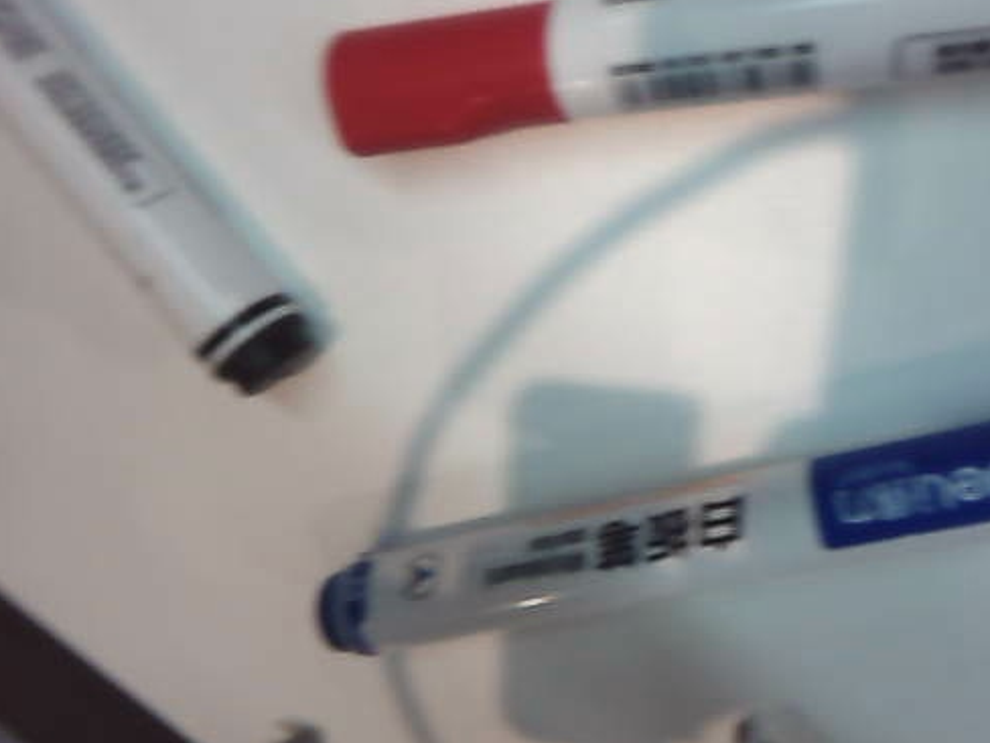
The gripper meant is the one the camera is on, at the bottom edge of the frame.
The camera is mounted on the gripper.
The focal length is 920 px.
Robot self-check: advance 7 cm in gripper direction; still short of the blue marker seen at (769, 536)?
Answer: No
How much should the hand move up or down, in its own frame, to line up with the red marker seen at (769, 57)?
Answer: Up 2.2 in
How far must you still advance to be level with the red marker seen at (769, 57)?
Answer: ~1.8 in
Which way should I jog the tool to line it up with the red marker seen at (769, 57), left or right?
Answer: Right
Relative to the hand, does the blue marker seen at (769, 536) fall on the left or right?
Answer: Right
